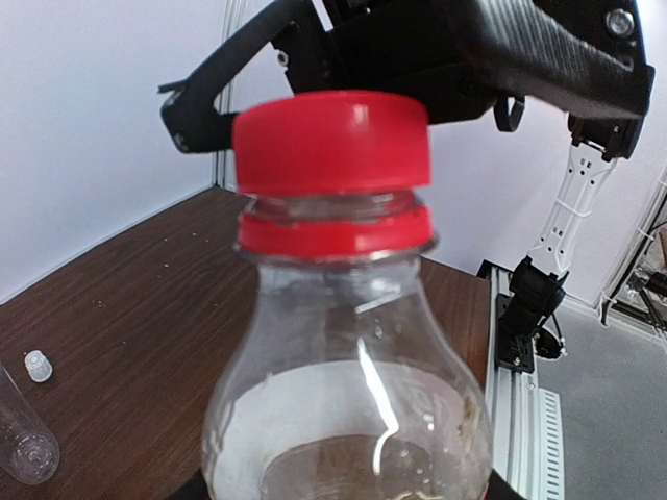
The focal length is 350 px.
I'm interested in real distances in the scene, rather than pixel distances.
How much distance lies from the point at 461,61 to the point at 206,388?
1.331 ft

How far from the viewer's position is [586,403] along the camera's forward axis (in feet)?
1.418

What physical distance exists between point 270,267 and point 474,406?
50 millimetres

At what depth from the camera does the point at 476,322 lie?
575 millimetres

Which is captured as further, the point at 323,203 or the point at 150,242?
the point at 150,242

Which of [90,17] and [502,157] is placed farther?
[502,157]

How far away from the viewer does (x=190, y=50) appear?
627 millimetres

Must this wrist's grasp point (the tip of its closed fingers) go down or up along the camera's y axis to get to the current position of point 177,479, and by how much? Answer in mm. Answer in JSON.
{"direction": "down", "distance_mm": 162}

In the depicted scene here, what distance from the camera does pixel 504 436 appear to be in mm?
378

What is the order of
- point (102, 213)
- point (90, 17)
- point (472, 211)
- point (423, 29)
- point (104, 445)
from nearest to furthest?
point (423, 29) < point (104, 445) < point (90, 17) < point (102, 213) < point (472, 211)

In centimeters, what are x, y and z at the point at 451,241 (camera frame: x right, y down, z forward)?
(24.4, -4.4, 75.6)

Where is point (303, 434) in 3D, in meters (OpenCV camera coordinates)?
(-0.006, 0.029, 0.053)

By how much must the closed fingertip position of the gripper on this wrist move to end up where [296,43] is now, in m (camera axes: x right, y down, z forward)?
(-0.017, -0.129, 0.012)

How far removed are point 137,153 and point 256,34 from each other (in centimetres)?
66.5

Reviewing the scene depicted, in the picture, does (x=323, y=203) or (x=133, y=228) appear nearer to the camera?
(x=323, y=203)

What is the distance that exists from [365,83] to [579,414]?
21.57 inches

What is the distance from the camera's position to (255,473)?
5.1 centimetres

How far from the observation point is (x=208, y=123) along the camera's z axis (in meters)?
0.085

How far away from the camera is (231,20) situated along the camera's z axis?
26.95 inches

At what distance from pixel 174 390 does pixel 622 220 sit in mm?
844

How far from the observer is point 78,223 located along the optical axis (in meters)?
0.521

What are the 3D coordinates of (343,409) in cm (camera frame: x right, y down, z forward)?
(0.0, 2.5, 5.5)

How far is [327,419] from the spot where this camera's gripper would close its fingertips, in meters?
0.047

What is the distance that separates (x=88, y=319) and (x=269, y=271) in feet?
1.651

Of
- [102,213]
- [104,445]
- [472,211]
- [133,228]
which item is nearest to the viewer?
[104,445]

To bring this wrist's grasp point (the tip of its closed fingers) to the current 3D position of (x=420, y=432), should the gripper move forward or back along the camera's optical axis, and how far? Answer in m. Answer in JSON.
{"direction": "back", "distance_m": 0.037}

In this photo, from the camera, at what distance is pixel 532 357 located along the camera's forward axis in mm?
503
